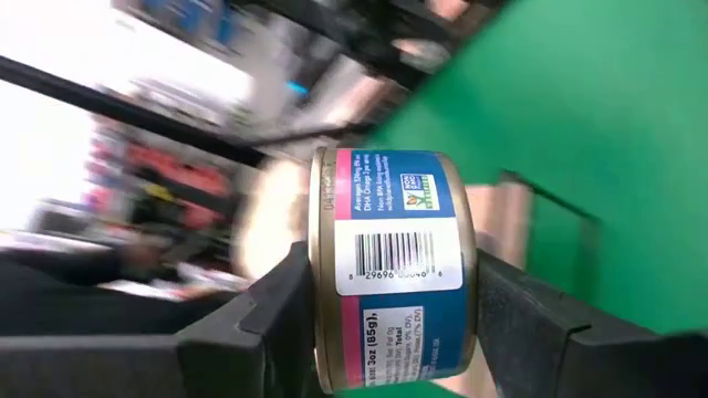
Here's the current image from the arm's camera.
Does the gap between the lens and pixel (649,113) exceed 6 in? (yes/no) yes
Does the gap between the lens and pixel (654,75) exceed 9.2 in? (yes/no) yes
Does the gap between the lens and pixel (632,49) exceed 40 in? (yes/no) no
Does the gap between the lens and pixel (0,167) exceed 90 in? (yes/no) yes
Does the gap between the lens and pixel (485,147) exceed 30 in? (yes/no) no
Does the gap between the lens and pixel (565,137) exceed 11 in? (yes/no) yes
